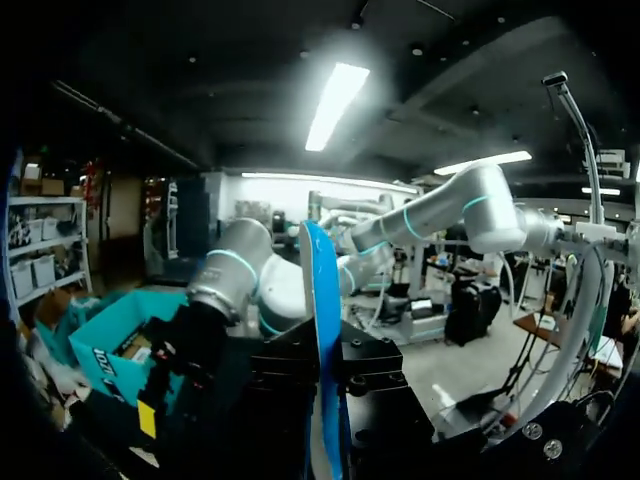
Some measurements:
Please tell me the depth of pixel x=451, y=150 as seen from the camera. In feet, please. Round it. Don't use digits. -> twelve feet
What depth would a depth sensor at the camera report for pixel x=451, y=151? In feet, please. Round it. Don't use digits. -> twelve feet
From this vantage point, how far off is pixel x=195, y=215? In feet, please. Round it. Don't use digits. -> five feet
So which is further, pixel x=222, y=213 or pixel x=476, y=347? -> pixel x=222, y=213
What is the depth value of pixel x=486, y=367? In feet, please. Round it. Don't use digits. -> four feet
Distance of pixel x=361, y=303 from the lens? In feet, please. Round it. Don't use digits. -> nine feet
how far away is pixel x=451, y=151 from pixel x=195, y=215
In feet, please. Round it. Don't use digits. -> fifteen feet
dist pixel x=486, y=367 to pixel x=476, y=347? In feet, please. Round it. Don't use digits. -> one foot
